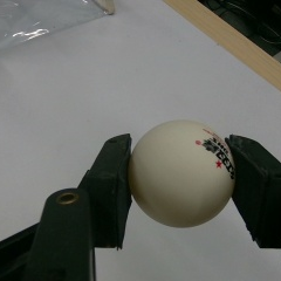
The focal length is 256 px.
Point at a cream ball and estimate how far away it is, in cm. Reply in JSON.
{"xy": [180, 174], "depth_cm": 8.0}
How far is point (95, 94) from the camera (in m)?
0.275
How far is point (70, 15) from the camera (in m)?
0.335
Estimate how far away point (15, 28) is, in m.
0.301
